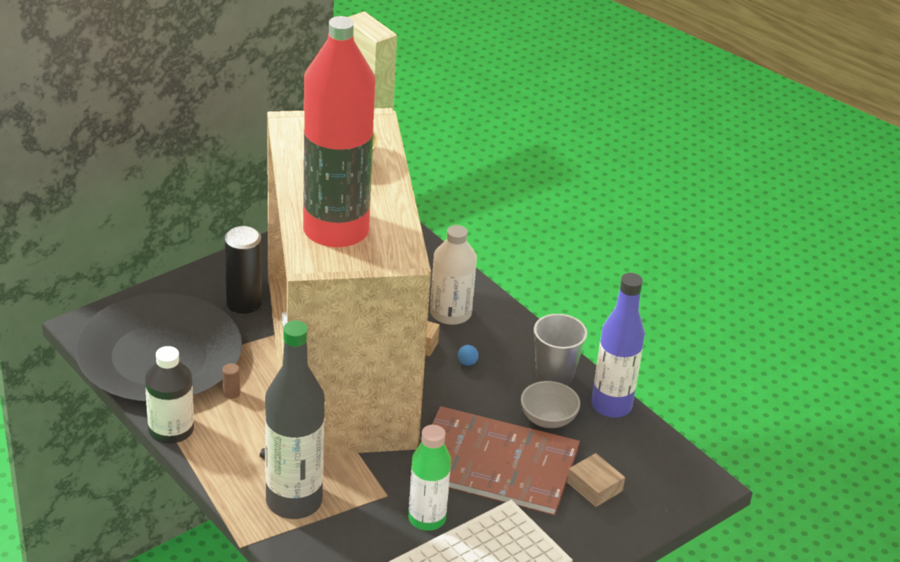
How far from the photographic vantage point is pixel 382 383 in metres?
2.363

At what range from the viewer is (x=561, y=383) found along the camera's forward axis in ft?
8.302

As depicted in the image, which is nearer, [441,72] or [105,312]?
[105,312]

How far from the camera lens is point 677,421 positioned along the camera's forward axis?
3673 millimetres

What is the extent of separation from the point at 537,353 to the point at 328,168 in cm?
49.8

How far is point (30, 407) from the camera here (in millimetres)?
2907

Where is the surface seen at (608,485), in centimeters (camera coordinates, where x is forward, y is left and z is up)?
(238.3, -21.5, -27.7)

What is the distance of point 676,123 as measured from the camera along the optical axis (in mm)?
4560

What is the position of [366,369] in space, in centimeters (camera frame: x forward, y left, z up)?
(234.3, 11.1, -11.9)

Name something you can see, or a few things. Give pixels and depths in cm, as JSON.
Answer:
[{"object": "ball", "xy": [467, 355], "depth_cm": 257.6}]

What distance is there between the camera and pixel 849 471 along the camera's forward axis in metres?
3.589

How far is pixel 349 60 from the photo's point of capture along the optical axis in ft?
7.015

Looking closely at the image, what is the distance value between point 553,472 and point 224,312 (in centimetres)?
56.4

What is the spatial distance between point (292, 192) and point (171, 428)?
0.367 metres

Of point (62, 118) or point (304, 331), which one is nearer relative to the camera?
point (304, 331)

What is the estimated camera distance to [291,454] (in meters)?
2.259

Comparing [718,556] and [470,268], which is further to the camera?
[718,556]

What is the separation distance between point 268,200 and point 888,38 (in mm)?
2408
